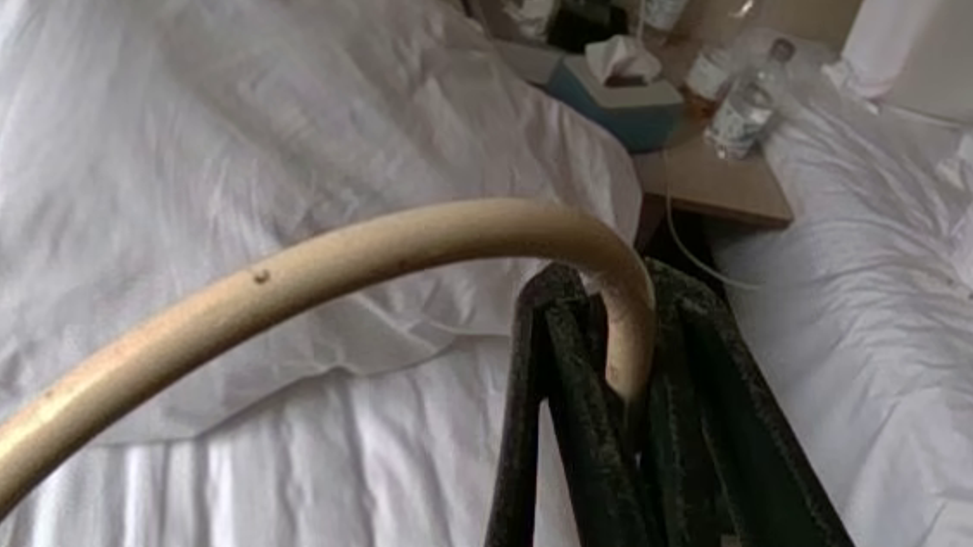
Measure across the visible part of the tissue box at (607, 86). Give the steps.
True size: about 18.4 cm
Opposite edges: (566, 57), (673, 134)
Apparent size = sqrt((673 - 566)^2 + (134 - 57)^2) = 132 px
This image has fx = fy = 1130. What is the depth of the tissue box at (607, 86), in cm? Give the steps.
Distance = focal length * true size / apparent size = 1130 * 18.4 / 132 = 157.5 cm
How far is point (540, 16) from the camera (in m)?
1.586
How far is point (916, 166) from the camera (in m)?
1.687
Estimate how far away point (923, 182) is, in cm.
166.5
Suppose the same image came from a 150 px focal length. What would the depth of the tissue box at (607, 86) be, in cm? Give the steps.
Distance = focal length * true size / apparent size = 150 * 18.4 / 132 = 20.9 cm
